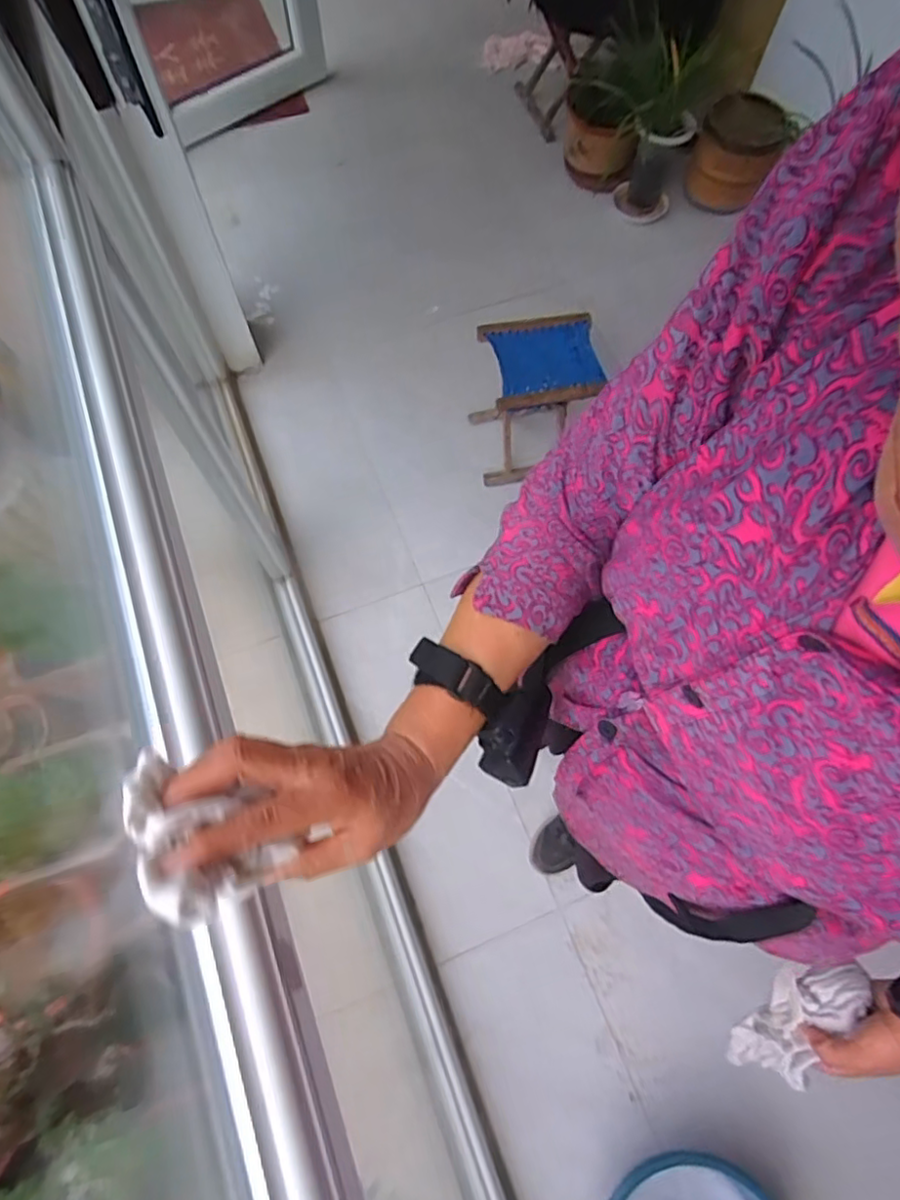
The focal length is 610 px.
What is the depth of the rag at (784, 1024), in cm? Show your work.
Endpoints: (852, 963), (766, 1069)
Actual size ~ 13.2 cm
Size in the image = sqrt((852 - 766)**2 + (1069 - 963)**2) = 136 px
Distance from the camera = focal length * actual size / size in the image = 610 * 13.2 / 136 = 59.2 cm
